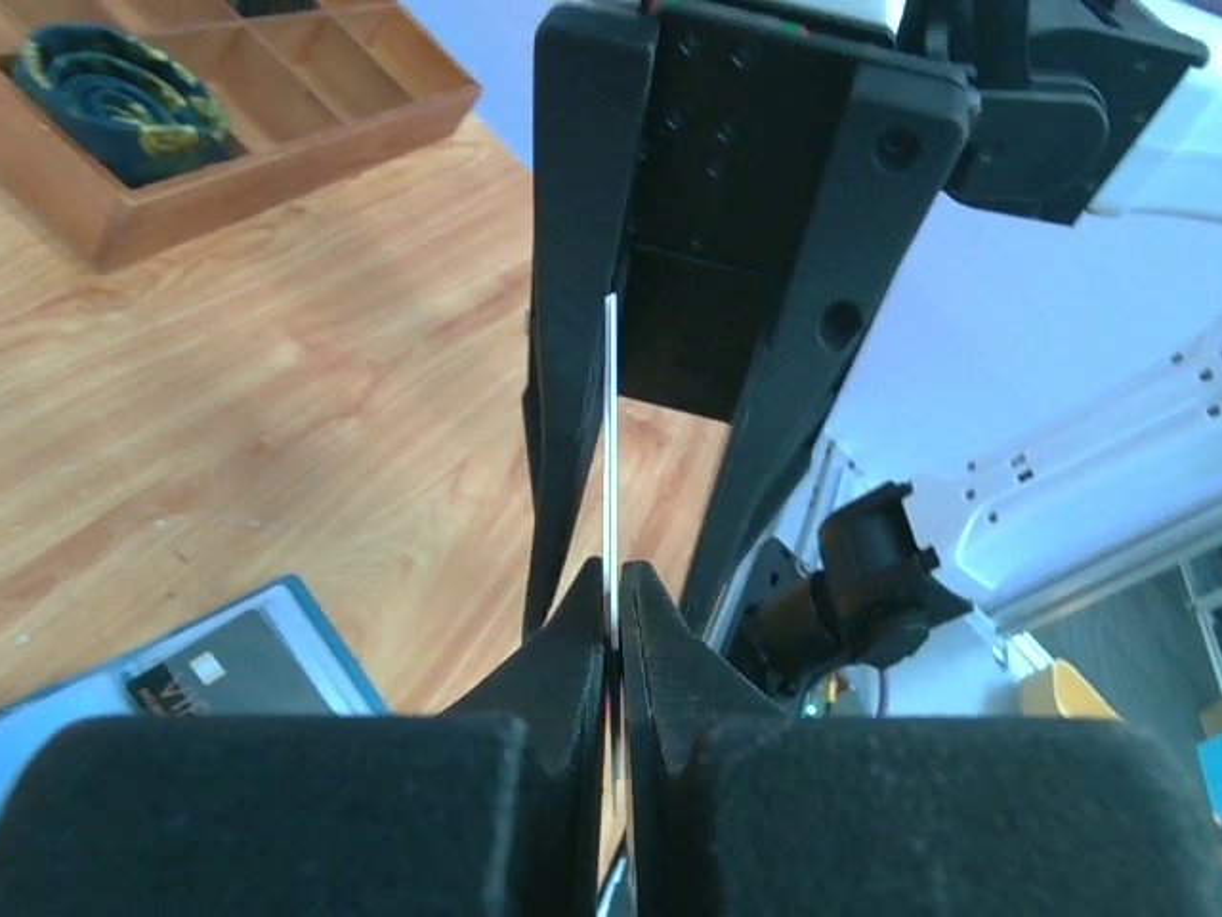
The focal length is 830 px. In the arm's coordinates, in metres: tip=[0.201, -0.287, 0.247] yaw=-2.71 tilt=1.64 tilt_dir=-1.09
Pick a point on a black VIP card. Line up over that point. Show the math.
Black VIP card: pixel (237, 673)
Where the gripper would land: (213, 898)
Offset right in the picture: about -0.023 m, after correcting for the viewing angle (in raw pixels, the point is right of the landing spot)
Offset up in the picture: about 0.072 m
Picture right, in the arm's axes = (cos(yaw), sin(yaw)) = (cos(-2.71), sin(-2.71)) = (-0.908, -0.418)
Picture up, in the arm's axes = (-sin(yaw), cos(yaw)) = (0.418, -0.908)
Move = offset right * picture right + offset up * picture up = -0.023 * (-0.908, -0.418) + 0.072 * (0.418, -0.908) = (0.051, -0.056) m
Goal = tip + move = (0.201, -0.287) + (0.051, -0.056) = (0.252, -0.343) m
Distance to move = sqrt(0.051^2 + (-0.056)^2) = 0.076 m
Lined up already (within 0.02 m)? 0.076 >= 0.02, so no
